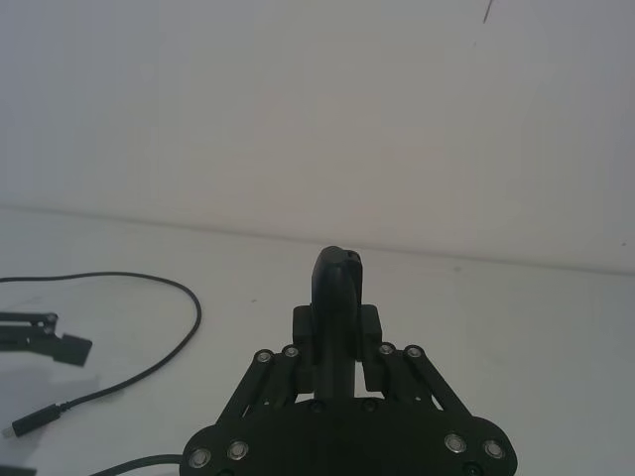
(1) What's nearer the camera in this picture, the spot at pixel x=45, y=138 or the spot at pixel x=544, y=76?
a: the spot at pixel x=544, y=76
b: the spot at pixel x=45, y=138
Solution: a: the spot at pixel x=544, y=76
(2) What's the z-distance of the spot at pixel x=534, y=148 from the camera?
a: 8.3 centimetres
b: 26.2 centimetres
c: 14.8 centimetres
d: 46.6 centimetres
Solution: d: 46.6 centimetres
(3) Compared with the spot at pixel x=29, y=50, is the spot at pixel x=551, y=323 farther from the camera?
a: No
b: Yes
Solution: a: No
